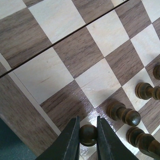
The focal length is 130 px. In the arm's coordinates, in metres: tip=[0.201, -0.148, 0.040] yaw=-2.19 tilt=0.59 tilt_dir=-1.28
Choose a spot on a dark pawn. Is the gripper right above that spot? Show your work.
Dark pawn: at (88, 135)
Where the gripper would land: (88, 124)
Gap right in the image ~ -0.002 m
Gap up in the image ~ -0.005 m
Image right, in the arm's axes = (cos(yaw), sin(yaw)) = (cos(-2.19), sin(-2.19)) = (-0.580, -0.814)
Image up, in the arm's axes = (-sin(yaw), cos(yaw)) = (0.814, -0.580)
Move = gap right * image right + gap up * image up = -0.002 * (-0.580, -0.814) + (-0.005) * (0.814, -0.580) = (-0.003, 0.005) m
New position = tip + move = (0.201, -0.148) + (-0.003, 0.005) = (0.198, -0.143) m
Length of the move = sqrt((-0.003)**2 + 0.005**2) = 0.006 m
Lined up (within 0.02 m)? 0.006 < 0.02, so yes
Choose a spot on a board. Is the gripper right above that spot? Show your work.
Board: at (63, 24)
Where the gripper would land: (88, 124)
Gap right in the image ~ -0.017 m
Gap up in the image ~ 0.072 m
Image right, in the arm's axes = (cos(yaw), sin(yaw)) = (cos(-2.19), sin(-2.19)) = (-0.580, -0.814)
Image up, in the arm's axes = (-sin(yaw), cos(yaw)) = (0.814, -0.580)
Move = gap right * image right + gap up * image up = -0.017 * (-0.580, -0.814) + 0.072 * (0.814, -0.580) = (0.068, -0.028) m
New position = tip + move = (0.201, -0.148) + (0.068, -0.028) = (0.269, -0.176) m
Length of the move = sqrt(0.068**2 + (-0.028)**2) = 0.074 m
Lined up (within 0.02 m)? 0.074 >= 0.02, so no
